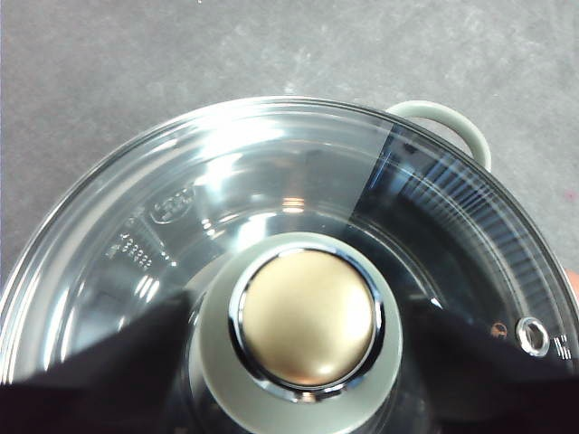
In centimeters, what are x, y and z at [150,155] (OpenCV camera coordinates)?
(-7.0, -3.0, 19.9)

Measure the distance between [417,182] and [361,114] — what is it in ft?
0.152

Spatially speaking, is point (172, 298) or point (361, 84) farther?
point (361, 84)

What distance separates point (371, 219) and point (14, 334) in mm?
177

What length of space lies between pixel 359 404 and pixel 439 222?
11.7 centimetres

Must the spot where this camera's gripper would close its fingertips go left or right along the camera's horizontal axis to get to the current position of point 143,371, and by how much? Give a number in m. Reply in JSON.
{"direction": "left", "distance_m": 0.036}

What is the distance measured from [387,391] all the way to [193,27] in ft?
1.280

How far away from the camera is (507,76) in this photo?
1.329ft

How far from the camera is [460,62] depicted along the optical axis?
1.340ft

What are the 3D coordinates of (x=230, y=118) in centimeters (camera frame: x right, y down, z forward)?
(-3.4, -5.0, 20.9)

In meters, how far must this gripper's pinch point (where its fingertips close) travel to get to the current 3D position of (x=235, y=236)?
0.101

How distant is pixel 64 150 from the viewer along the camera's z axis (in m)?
0.350

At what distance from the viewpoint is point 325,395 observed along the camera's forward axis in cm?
11.3

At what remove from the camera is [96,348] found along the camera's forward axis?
0.091 m

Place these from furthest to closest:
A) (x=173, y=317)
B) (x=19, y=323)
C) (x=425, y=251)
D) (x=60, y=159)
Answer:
(x=60, y=159) > (x=425, y=251) > (x=19, y=323) > (x=173, y=317)

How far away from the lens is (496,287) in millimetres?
198

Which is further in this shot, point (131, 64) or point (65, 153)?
point (131, 64)

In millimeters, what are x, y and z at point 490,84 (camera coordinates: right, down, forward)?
(188, -129, 400)

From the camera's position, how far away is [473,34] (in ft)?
1.389

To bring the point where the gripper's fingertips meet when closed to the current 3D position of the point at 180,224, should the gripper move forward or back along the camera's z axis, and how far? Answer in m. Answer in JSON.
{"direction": "forward", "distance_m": 0.082}

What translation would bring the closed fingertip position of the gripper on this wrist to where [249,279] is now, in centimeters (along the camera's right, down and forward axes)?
(-1.4, -0.8, -1.1)

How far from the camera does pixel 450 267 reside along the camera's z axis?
0.705 ft

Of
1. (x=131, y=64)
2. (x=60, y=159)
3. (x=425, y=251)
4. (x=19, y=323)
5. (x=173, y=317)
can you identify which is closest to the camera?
(x=173, y=317)

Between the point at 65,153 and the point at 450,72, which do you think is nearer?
the point at 65,153

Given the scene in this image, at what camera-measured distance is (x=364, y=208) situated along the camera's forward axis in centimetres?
23.4

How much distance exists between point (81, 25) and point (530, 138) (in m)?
0.440

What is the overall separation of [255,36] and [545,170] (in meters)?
0.298
